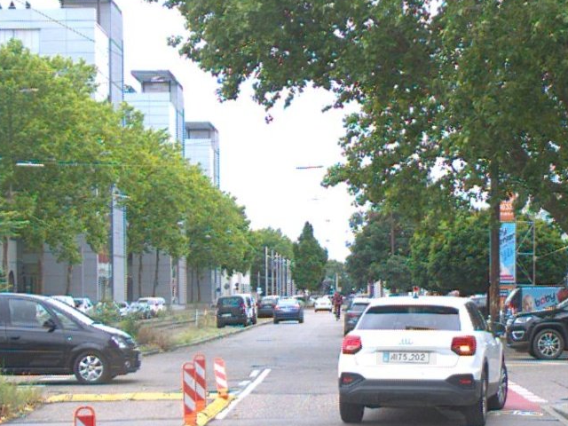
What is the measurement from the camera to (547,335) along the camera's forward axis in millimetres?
32230

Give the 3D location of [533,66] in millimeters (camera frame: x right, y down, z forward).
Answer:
(6020, -3369, 34461)

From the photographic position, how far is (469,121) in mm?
38328

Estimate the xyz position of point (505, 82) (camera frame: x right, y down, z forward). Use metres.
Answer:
(6.10, -3.42, 39.38)

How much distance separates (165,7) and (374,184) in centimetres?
797

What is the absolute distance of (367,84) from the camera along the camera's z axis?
41089 mm

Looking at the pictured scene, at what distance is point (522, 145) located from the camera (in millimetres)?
40871

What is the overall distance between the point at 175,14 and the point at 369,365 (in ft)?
80.6

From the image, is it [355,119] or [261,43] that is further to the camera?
[355,119]

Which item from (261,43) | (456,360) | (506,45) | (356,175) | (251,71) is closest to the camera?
(456,360)

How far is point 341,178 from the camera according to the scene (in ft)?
149

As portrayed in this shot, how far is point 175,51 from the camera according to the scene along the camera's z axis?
40.9 meters

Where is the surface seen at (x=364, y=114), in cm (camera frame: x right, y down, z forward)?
(264, -310, 4728)

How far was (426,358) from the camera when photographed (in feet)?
54.4

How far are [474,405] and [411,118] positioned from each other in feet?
90.9

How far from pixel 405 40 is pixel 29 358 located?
17102mm

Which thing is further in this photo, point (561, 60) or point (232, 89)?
point (232, 89)

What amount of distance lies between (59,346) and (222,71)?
14334 millimetres

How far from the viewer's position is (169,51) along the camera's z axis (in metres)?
41.0

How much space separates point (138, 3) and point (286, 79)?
560cm

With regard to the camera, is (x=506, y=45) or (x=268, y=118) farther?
(x=268, y=118)

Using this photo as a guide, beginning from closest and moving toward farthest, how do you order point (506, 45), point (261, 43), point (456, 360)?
point (456, 360) → point (506, 45) → point (261, 43)

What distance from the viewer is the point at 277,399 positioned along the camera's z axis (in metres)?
21.6
